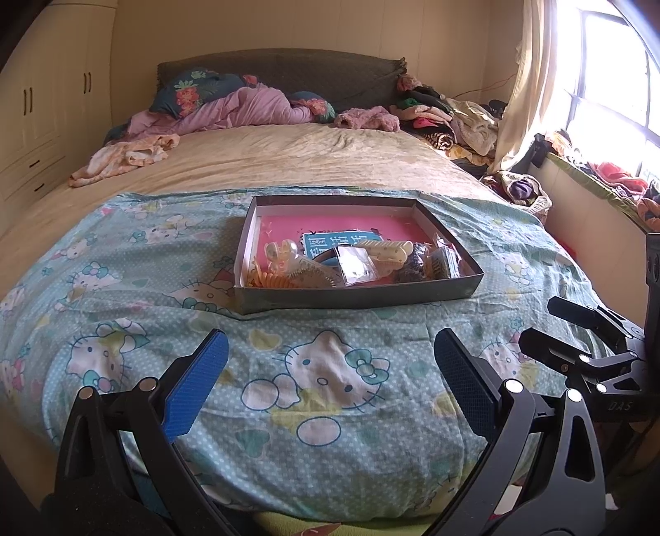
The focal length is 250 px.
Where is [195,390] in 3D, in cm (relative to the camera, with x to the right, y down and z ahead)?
(-4.8, 4.6, 7.4)

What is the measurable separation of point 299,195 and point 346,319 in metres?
0.247

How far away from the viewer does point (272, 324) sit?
0.249 meters

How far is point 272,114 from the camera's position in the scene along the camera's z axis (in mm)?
1287

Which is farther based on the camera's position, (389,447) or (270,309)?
(270,309)

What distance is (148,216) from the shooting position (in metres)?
0.400

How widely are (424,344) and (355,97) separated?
80.92 inches

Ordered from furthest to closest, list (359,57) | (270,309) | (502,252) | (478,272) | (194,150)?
1. (359,57)
2. (194,150)
3. (502,252)
4. (478,272)
5. (270,309)

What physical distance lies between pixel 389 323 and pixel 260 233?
0.236 meters

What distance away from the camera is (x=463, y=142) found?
59.62 inches

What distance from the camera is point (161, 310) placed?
0.725 ft

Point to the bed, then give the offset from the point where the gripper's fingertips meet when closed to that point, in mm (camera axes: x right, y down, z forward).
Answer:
[289,157], offset (-124, -364, 610)

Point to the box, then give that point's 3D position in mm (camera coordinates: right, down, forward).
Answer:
(355,295), at (27, 33, 259)

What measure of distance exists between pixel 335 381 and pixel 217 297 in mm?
161

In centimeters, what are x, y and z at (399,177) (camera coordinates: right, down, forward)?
(20.7, -25.2, 69.8)

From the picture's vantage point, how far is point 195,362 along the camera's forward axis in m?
0.078

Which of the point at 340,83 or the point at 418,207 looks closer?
the point at 418,207

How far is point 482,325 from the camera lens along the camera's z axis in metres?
0.274

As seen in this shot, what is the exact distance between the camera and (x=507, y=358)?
23.4 centimetres
